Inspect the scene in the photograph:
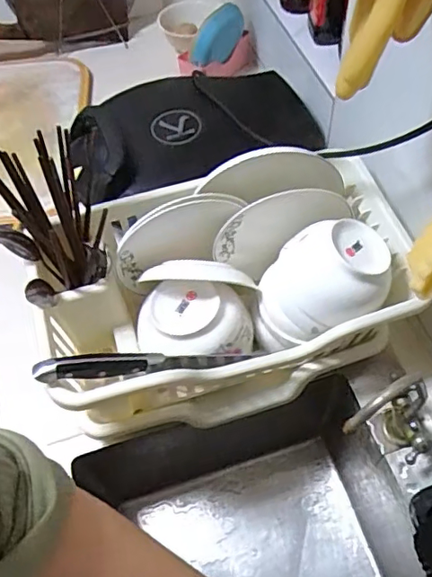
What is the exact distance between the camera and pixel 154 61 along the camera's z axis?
3.822ft

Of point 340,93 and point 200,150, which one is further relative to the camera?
point 200,150

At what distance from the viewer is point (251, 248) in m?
0.705

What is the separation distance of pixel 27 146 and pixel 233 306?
565 mm

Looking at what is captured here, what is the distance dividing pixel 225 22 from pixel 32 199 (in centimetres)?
55.8

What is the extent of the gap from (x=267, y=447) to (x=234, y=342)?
0.275 m

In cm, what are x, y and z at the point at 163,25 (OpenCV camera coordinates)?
(-10.6, -52.9, 109.2)

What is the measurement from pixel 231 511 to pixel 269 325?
0.322m

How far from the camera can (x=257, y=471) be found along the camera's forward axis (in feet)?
2.688

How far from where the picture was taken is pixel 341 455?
794 millimetres

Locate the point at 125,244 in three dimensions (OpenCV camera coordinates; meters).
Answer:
(-0.103, -0.050, 0.621)

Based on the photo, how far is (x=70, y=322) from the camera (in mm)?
648

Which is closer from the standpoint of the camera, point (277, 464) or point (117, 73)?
point (277, 464)

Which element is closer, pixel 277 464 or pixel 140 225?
pixel 140 225

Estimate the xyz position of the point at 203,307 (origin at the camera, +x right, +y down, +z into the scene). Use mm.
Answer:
(-14, 22, 627)

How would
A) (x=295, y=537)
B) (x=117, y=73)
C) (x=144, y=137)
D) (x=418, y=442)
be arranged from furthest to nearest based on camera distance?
(x=117, y=73), (x=144, y=137), (x=295, y=537), (x=418, y=442)

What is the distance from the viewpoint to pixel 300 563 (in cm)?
74.4

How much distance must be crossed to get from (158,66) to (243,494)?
2.911 feet

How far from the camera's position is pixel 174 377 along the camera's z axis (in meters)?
0.543

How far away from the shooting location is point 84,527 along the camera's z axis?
36.8 centimetres

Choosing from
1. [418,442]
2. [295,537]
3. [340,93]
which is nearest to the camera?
[340,93]

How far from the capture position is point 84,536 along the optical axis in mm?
366

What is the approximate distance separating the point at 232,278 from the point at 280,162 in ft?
0.472
